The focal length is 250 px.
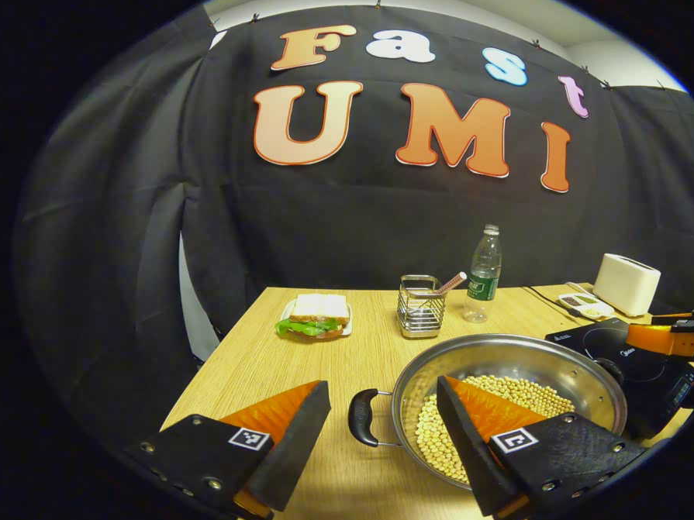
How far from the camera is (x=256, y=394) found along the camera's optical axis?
10.70 inches

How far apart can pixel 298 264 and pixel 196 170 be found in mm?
481

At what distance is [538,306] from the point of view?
50.7cm

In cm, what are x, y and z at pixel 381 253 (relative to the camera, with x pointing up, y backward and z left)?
(2.1, -72.0, -10.2)

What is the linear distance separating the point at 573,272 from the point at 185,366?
57.77 inches

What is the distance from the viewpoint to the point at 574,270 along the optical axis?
26.84 inches

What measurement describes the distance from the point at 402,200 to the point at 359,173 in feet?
0.476

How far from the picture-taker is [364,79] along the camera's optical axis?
536 mm

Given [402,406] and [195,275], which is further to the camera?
[195,275]

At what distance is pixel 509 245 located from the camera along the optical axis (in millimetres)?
676

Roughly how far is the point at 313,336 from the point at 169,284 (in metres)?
0.483

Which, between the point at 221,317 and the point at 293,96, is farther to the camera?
the point at 221,317

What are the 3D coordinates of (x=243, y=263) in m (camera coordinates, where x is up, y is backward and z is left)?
(-0.013, -0.766, 0.340)

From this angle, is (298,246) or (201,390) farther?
(298,246)

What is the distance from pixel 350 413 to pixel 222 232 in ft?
2.318

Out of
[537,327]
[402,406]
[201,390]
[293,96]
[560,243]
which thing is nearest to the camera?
[402,406]

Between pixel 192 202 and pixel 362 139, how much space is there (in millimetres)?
546

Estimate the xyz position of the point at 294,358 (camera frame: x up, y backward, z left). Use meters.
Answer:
(-0.176, -0.361, 0.088)

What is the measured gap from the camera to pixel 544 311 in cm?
47.9

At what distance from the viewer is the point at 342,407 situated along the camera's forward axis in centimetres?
26.3

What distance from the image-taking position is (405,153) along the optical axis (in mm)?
609

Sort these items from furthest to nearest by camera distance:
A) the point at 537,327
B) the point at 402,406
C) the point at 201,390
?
the point at 537,327 > the point at 201,390 > the point at 402,406

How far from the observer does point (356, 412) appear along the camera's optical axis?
0.177 meters
